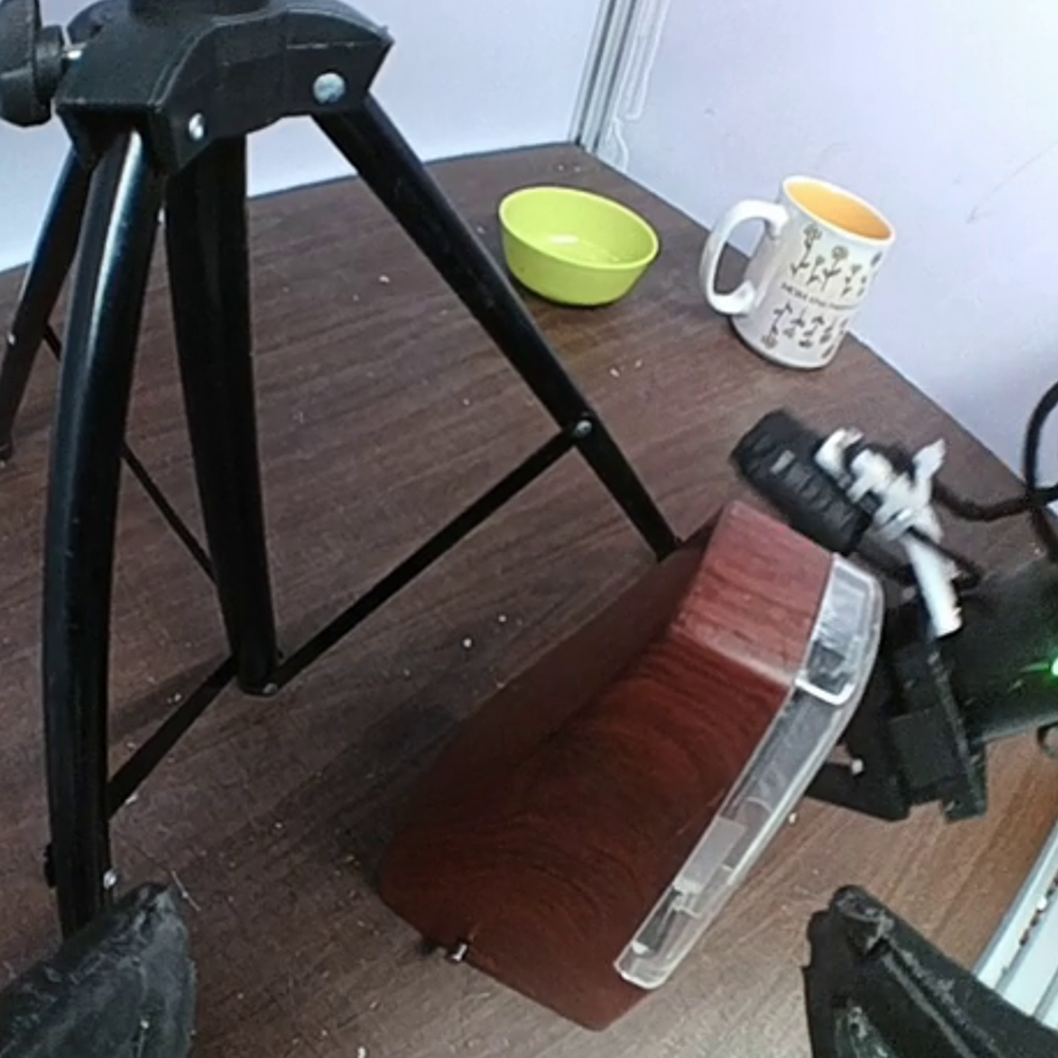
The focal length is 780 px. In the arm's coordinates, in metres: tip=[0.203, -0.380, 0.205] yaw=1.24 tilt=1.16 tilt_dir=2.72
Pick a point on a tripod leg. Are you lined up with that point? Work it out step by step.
Tripod leg: pixel (118, 227)
Where the gripper would land if it went straight down: (396, 1044)
Offset right in the image: about -0.070 m
Offset up in the image: about 0.088 m
Image right, in the arm's axes = (cos(yaw), sin(yaw)) = (cos(1.24), sin(1.24)) = (0.325, 0.946)
Image up, in the arm's axes = (-sin(yaw), cos(yaw)) = (-0.946, 0.325)
Move = offset right * image right + offset up * image up = -0.070 * (0.325, 0.946) + 0.088 * (-0.946, 0.325) = (-0.106, -0.038) m
New position = tip + move = (0.203, -0.380) + (-0.106, -0.038) = (0.097, -0.418) m
Distance to move = sqrt((-0.106)^2 + (-0.038)^2) = 0.113 m
Lined up (within 0.02 m)? 0.113 >= 0.02, so no
